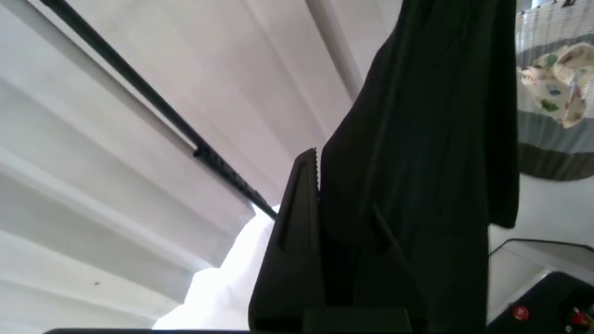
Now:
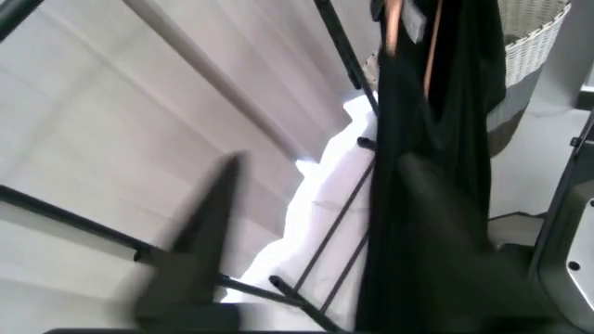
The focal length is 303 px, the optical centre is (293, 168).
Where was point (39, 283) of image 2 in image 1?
[100, 148]
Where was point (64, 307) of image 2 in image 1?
[115, 177]
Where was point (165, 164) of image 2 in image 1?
[237, 76]
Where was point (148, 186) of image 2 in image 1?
[215, 91]
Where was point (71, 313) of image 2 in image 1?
[119, 184]
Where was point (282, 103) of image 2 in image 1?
[368, 51]
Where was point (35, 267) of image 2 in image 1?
[100, 133]
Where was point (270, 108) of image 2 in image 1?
[355, 52]
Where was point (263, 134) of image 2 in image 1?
[337, 77]
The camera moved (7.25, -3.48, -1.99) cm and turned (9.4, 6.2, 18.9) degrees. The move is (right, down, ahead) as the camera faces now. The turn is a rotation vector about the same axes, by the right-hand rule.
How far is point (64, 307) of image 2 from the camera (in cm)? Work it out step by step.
Same point in image 1: (115, 177)
Lens distortion: small
Without the rotation = (115, 177) rotated by (-9.4, -6.2, -18.9) degrees = (84, 299)
Disparity in x = 84 − 64 = 20 px
Pixels from centre = 84 − 293 = -209 px
Depth = (focal length × move right − pixels from centre × move ahead) / disparity = (303 × 7.25 − (-209) × (-1.99)) / 20 = (2196.75 − 415.91) / 20 = 1780.84 / 20 = 89.0 cm
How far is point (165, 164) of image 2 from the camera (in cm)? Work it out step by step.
Same point in image 1: (237, 76)
Lens distortion: small
Without the rotation = (237, 76) rotated by (-9.4, -6.2, -18.9) degrees = (186, 154)
Disparity in x = 186 − 165 = 21 px
Pixels from centre = 186 − 293 = -107 px
Depth = (focal length × move right − pixels from centre × move ahead) / disparity = (303 × 7.25 − (-107) × (-1.99)) / 21 = (2196.75 − 212.93) / 21 = 1983.82 / 21 = 94.5 cm
